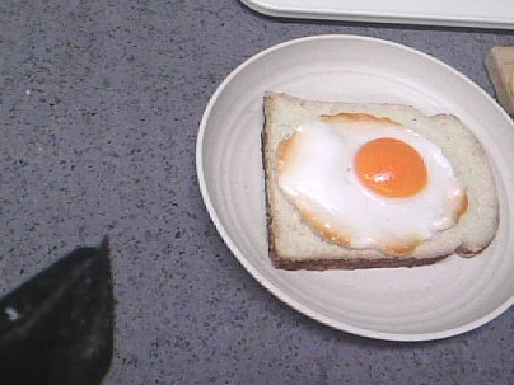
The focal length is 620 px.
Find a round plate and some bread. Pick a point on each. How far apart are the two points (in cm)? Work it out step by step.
Round plate: at (445, 299), depth ≈ 32.6 cm
Bread: at (297, 248), depth ≈ 31.0 cm
Gap across the image ≈ 8.2 cm
Depth gap = 32.6 − 31.0 = 1.6 cm
Total distance = √(gap across the image² + depth gap²) = √(8.2² + 1.6²) = 8.4 cm
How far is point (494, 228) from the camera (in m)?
0.348
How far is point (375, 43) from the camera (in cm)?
40.1
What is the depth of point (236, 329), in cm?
29.6
